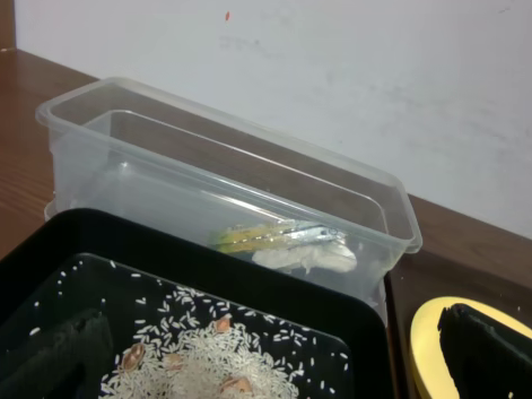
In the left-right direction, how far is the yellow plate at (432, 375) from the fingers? About 13.3 cm right.
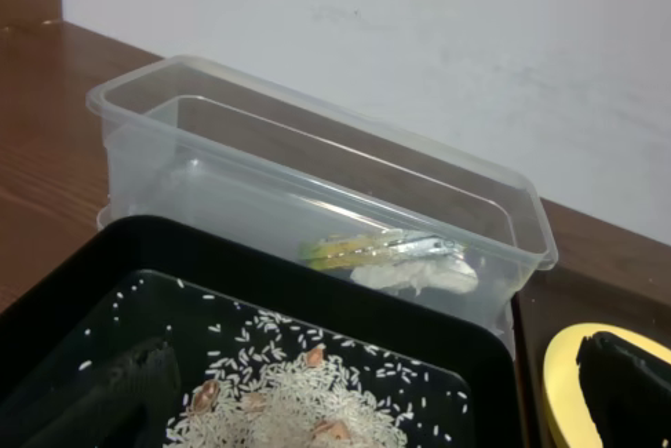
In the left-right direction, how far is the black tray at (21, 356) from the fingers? About 17.1 cm left.
